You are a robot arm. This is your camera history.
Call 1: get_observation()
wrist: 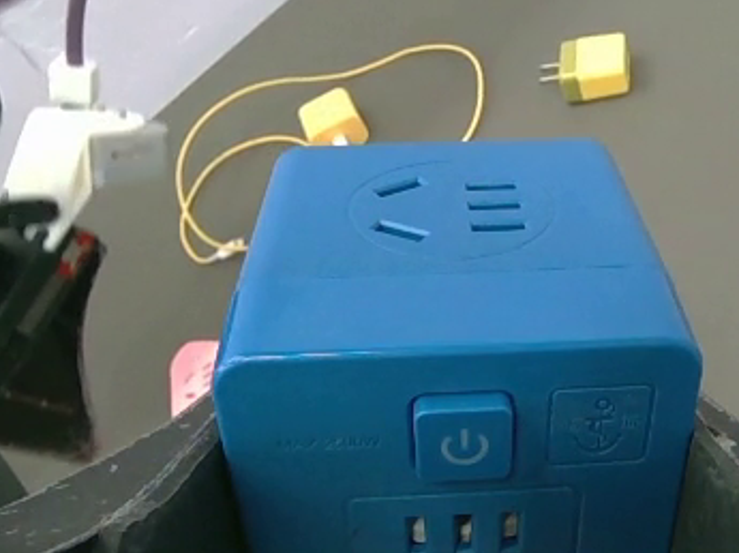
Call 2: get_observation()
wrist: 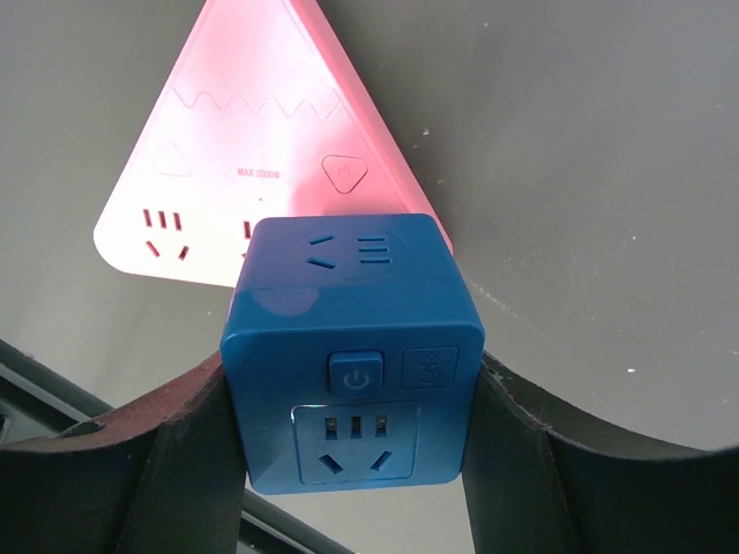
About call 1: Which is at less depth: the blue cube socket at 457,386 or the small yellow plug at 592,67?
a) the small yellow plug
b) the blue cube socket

b)

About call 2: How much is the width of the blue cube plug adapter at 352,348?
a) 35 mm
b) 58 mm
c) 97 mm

b)

